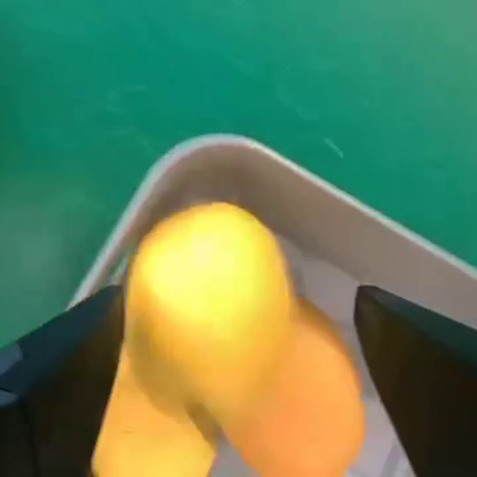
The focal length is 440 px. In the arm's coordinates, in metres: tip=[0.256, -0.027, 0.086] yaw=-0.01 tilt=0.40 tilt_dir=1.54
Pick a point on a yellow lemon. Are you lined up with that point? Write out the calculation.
Yellow lemon: at (210, 312)
Spot straight below the gripper: (252, 309)
Gap right in the image ≈ -0.011 m
Gap up in the image ≈ 0.000 m
Image right, in the arm's axes = (cos(yaw), sin(yaw)) = (cos(-0.01), sin(-0.01)) = (1.000, -0.010)
Image up, in the arm's axes = (-sin(yaw), cos(yaw)) = (0.010, 1.000)
Move = gap right × image right + gap up × image up = -0.011 × (1.000, -0.010) + 0.000 × (0.010, 1.000) = (-0.011, 0.000) m
Goal = tip + move = (0.256, -0.027) + (-0.011, 0.000) = (0.245, -0.027) m
Distance to move = √((-0.011)² + 0.000²) = 0.011 m
Lined up (within 0.02 m)? 0.011 < 0.02, so yes
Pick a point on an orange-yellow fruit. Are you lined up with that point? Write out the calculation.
Orange-yellow fruit: at (318, 396)
Spot straight below the gripper: (252, 309)
Gap right in the image ≈ 0.030 m
Gap up in the image ≈ -0.040 m
Image right, in the arm's axes = (cos(yaw), sin(yaw)) = (cos(-0.01), sin(-0.01)) = (1.000, -0.010)
Image up, in the arm's axes = (-sin(yaw), cos(yaw)) = (0.010, 1.000)
Move = gap right × image right + gap up × image up = 0.030 × (1.000, -0.010) + (-0.040) × (0.010, 1.000) = (0.030, -0.040) m
Goal = tip + move = (0.256, -0.027) + (0.030, -0.040) = (0.286, -0.067) m
Distance to move = √(0.030² + (-0.040)²) = 0.050 m
Lined up (within 0.02 m)? 0.050 ≥ 0.02, so no
